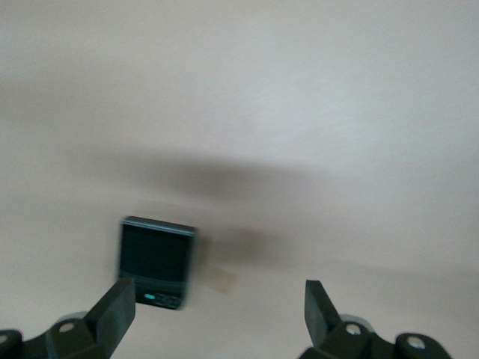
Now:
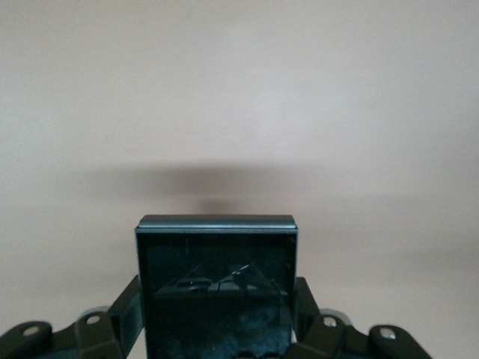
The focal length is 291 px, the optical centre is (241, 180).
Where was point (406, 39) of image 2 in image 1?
[417, 57]
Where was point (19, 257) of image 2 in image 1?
[13, 200]
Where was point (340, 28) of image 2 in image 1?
[355, 36]
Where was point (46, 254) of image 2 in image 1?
[39, 202]
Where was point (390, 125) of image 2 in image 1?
[386, 139]
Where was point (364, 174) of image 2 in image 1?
[351, 182]
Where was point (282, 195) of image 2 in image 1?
[269, 187]
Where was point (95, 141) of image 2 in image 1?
[102, 104]
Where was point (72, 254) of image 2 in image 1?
[63, 206]
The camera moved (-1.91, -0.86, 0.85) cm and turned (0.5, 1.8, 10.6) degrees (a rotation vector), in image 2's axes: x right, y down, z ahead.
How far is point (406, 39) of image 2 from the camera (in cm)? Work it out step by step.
Match in image 1: (417, 57)
Lens distortion: small
Corrected for the turn = (417, 57) rotated by (-0.5, -1.8, -10.6) degrees = (379, 33)
Disparity in x = 379 − 406 = -27 px
Pixels from centre = 379 − 241 = 138 px
Depth = (focal length × move right − pixels from centre × move ahead) ÷ disparity = (291 × (-1.91) − 138 × 0.85) ÷ (-27) = (-555.81 − 117.3) ÷ (-27) = -673.11 ÷ (-27) = 24.9 cm
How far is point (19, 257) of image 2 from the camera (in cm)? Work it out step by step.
Match in image 1: (13, 200)
Lens distortion: small
Corrected for the turn = (13, 200) rotated by (-0.5, -1.8, -10.6) degrees = (6, 247)
Disparity in x = 6 − 19 = -13 px
Pixels from centre = 6 − 241 = -235 px
Depth = (focal length × move right − pixels from centre × move ahead) ÷ disparity = (291 × (-1.91) − (-235) × 0.85) ÷ (-13) = (-555.81 − (-199.75)) ÷ (-13) = -356.06 ÷ (-13) = 27.4 cm
